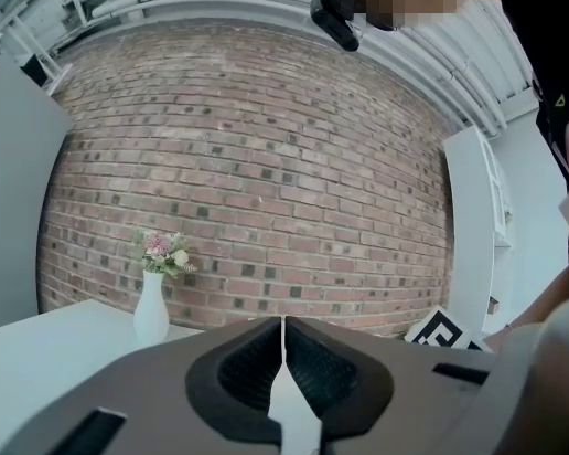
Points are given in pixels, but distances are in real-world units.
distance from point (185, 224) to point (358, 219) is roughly 27.1in
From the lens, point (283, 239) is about 24.0in away.
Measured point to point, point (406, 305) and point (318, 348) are 37.9in apart.
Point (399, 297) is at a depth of 27.6in.
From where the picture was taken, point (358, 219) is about 27.2in away.
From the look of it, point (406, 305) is 27.9in from the camera.
